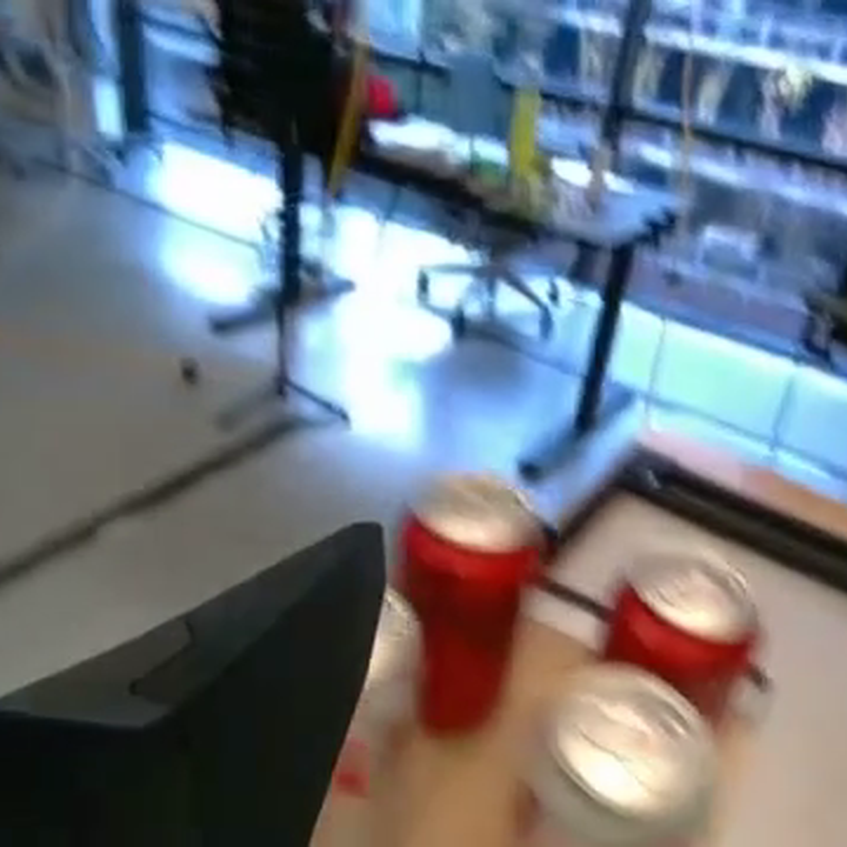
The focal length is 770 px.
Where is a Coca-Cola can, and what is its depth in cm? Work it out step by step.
Pixel: (622, 779)
Edges: (542, 755), (716, 755)
Apparent size = 716 − 542 = 174 px
Physical size ≈ 5.5 cm
Depth = focal length × physical size / apparent size = 770 × 5.5 / 174 = 24.3 cm
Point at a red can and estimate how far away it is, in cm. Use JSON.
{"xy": [469, 532], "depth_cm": 32.0}
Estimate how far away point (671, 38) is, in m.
3.162
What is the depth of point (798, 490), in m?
0.892
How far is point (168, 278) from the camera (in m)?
3.065
